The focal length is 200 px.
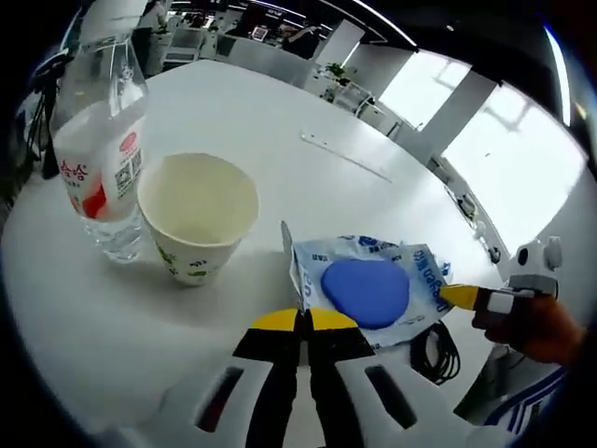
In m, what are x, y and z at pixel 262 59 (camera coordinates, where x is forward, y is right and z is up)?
(0.702, -0.203, 0.798)

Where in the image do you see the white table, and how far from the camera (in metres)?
(280, 121), 0.400 metres

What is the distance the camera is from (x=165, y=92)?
278 millimetres

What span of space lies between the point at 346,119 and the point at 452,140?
2.46 metres

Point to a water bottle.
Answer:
[101, 140]

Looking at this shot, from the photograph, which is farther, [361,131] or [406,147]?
[406,147]

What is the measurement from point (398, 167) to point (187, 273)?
2.460 feet

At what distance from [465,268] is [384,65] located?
16.656ft

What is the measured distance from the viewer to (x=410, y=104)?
284.8 cm

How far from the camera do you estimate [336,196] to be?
30.9 centimetres

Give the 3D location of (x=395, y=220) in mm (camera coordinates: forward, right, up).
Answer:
(366, 182, 4)

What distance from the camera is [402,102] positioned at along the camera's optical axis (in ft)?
9.94

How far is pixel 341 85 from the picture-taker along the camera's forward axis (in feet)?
8.78

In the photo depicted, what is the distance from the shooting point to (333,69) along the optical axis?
2.69m

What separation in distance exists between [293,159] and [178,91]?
1.080ft

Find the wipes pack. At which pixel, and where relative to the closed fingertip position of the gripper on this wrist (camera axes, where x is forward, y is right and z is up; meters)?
[373,287], offset (0.050, 0.069, -0.012)

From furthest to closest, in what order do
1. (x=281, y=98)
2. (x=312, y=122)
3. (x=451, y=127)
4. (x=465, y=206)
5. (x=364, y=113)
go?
(x=364, y=113) > (x=451, y=127) > (x=465, y=206) > (x=281, y=98) > (x=312, y=122)

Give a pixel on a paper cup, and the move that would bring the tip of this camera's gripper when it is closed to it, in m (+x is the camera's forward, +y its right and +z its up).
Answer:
(198,217), offset (0.008, -0.076, 0.055)

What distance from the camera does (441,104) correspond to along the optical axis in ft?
7.37

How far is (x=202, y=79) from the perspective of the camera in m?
0.40

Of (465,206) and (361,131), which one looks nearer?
(361,131)
